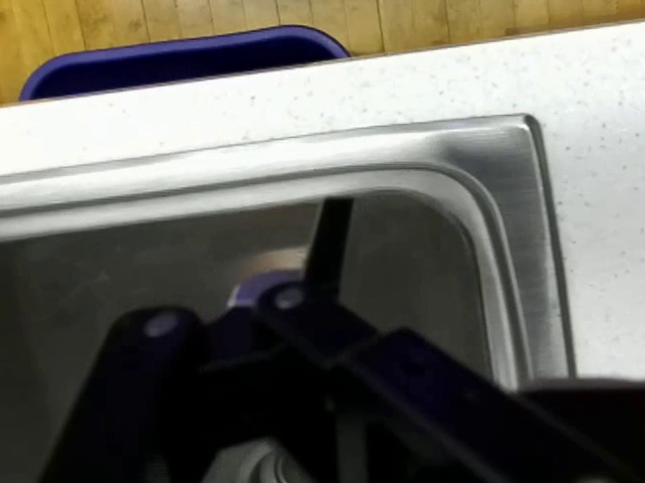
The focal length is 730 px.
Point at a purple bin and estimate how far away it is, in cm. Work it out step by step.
Location: (190, 63)
Opposite edges: (26, 80), (336, 40)
Size in the image = sqrt((336 - 26)**2 + (80 - 40)**2) = 313 px
Actual size ~ 34.9 cm
Depth = focal length * actual size / size in the image = 730 * 34.9 / 313 = 81.4 cm
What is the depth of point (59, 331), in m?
0.587
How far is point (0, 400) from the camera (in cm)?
53.2
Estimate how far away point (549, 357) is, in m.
0.439
